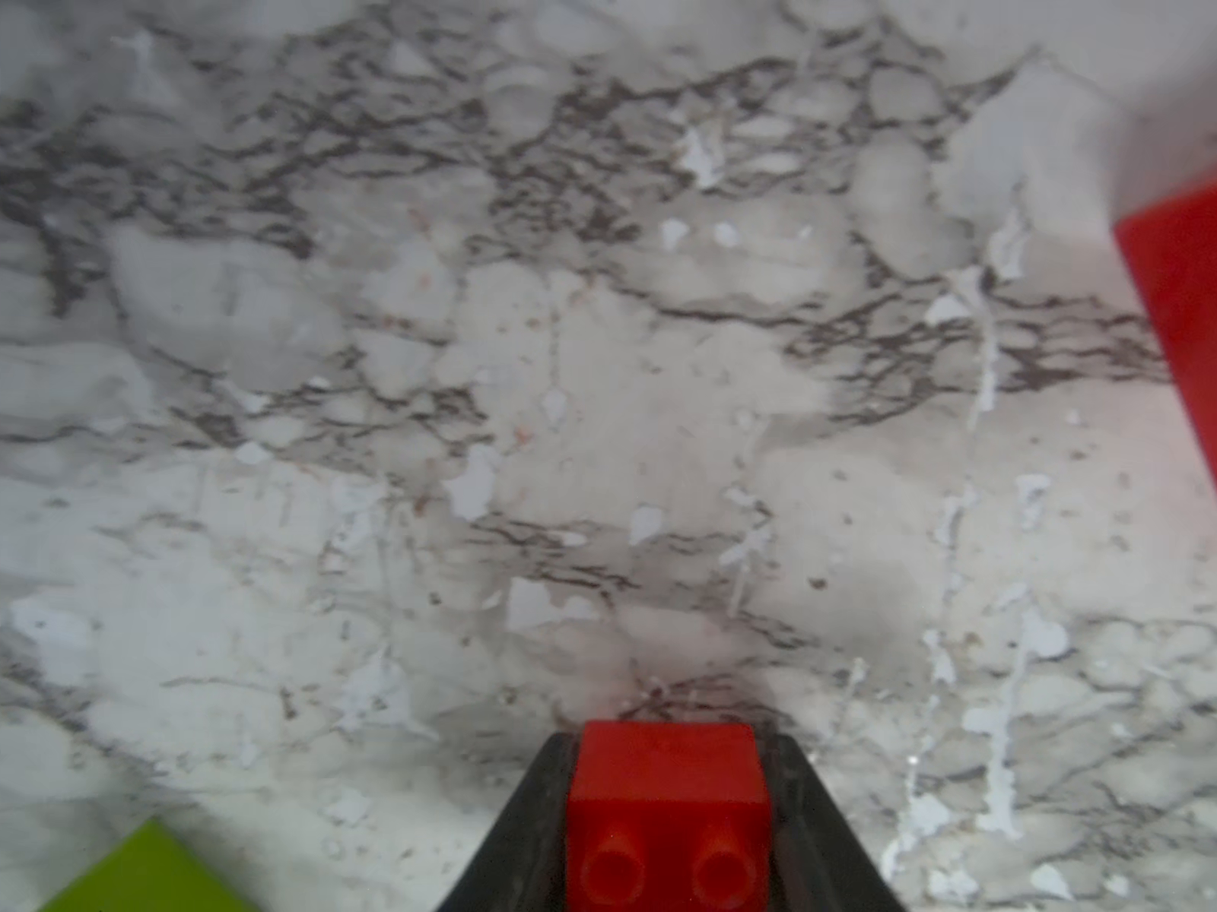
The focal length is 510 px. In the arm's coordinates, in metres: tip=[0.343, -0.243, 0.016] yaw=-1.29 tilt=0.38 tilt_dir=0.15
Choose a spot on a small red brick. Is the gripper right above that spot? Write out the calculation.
Small red brick: at (667, 815)
Going straight down, the gripper lands at: (665, 754)
Gap right in the image ≈ -0.001 m
Gap up in the image ≈ 0.007 m (as if seen from straight overhead; perspective puts the point's pixel below the landing spot)
Image right, in the arm's axes = (cos(yaw), sin(yaw)) = (cos(-1.29), sin(-1.29)) = (0.277, -0.961)
Image up, in the arm's axes = (-sin(yaw), cos(yaw)) = (0.961, 0.277)
Move = gap right * image right + gap up * image up = -0.001 * (0.277, -0.961) + 0.007 * (0.961, 0.277) = (0.006, 0.003) m
Goal = tip + move = (0.343, -0.243) + (0.006, 0.003) = (0.349, -0.240) m
Distance to move = sqrt(0.006^2 + 0.003^2) = 0.007 m
Lined up (within 0.02 m)? 0.007 < 0.02, so yes
